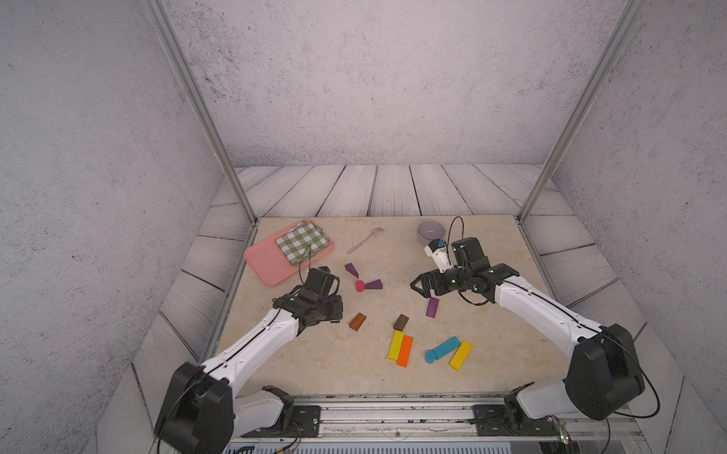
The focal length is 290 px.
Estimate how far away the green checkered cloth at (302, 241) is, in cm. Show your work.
Physical size ≈ 17.8 cm
Endpoints: (283, 253), (322, 229)
Apparent size = √((322 − 283)² + (253 − 229)²) = 46 px
Depth = focal length × physical size ÷ apparent size = 290 × 17.8 ÷ 46 = 112.2 cm
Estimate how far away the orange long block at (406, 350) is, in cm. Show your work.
Physical size ≈ 9.0 cm
Endpoints: (401, 365), (410, 335)
Apparent size = √((410 − 401)² + (365 − 335)²) = 31 px
Depth = focal length × physical size ÷ apparent size = 290 × 9.0 ÷ 31 = 84.2 cm
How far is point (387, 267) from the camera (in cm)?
107.6
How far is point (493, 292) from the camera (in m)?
0.597
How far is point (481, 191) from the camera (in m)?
1.177
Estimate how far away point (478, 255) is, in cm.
66.8
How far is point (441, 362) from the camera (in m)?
0.848
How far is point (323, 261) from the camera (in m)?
1.095
